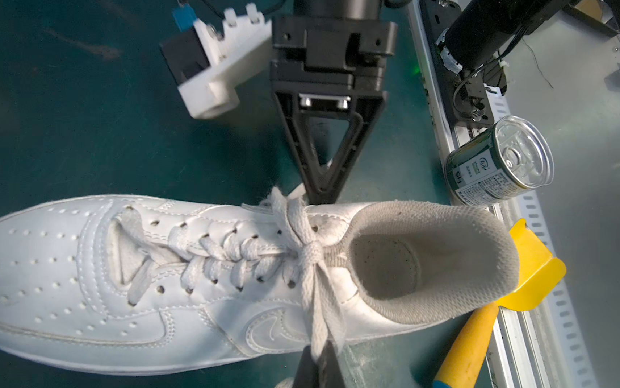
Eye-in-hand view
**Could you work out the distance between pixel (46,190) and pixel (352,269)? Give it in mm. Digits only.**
210

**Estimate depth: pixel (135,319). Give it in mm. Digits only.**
114

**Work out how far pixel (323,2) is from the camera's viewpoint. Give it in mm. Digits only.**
133

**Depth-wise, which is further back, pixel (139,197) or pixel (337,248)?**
pixel (139,197)

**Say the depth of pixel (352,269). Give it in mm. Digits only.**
102

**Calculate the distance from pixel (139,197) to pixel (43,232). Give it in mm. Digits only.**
41

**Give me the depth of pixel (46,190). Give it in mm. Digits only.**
171

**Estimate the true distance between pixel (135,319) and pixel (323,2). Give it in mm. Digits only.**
173

